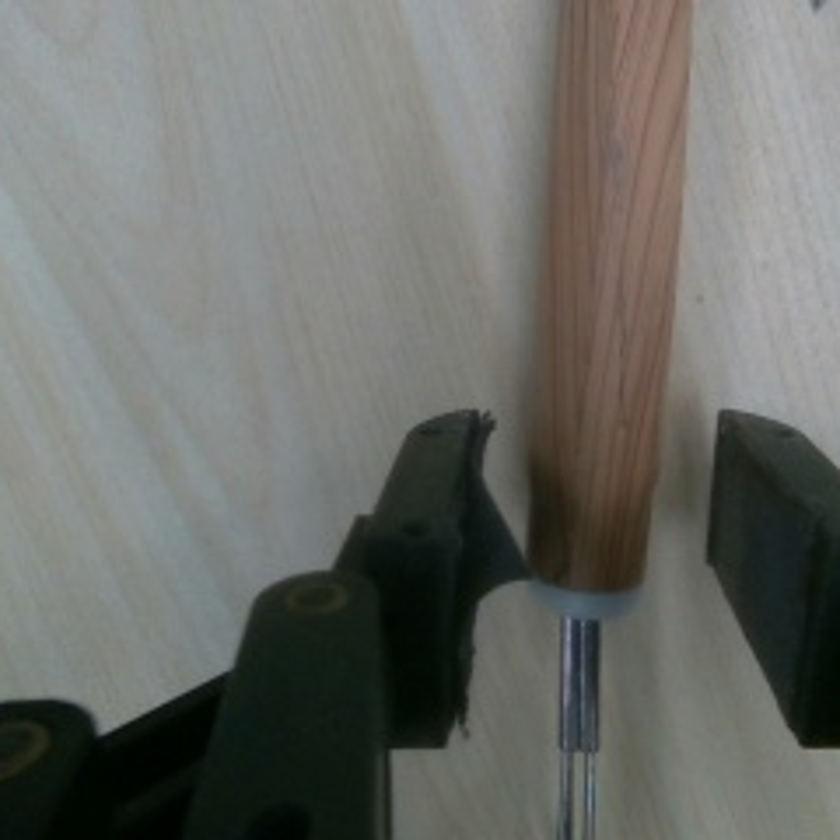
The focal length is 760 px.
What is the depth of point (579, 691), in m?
0.104
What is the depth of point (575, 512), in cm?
11.4
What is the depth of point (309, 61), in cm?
11.7
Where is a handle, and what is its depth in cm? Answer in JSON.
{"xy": [624, 36], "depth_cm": 10.4}
